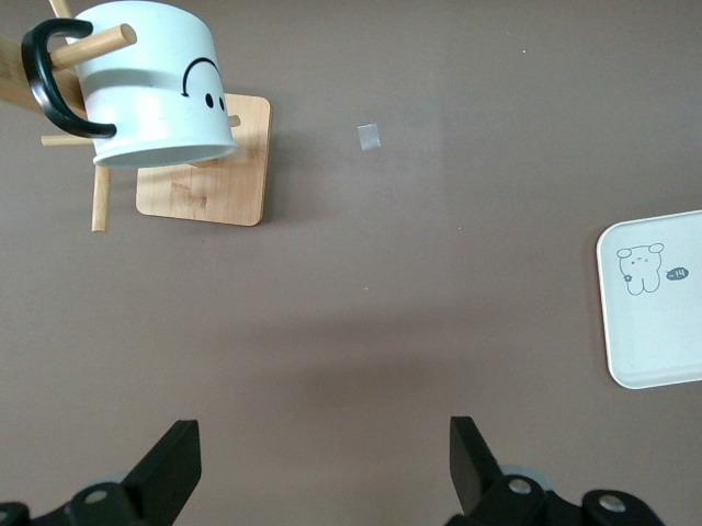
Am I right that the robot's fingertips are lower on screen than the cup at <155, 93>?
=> Yes.
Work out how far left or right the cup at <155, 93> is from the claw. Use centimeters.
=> Measured sideways from the fingers, the position of the cup at <155, 93> is 11.0 cm left.
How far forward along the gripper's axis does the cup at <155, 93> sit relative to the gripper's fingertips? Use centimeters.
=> The fingertips would draw level with the cup at <155, 93> after a forward move of 10.5 cm.
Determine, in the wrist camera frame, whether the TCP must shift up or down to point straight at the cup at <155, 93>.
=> In this camera frame, the fingers aim at the cup at <155, 93> once they move up.
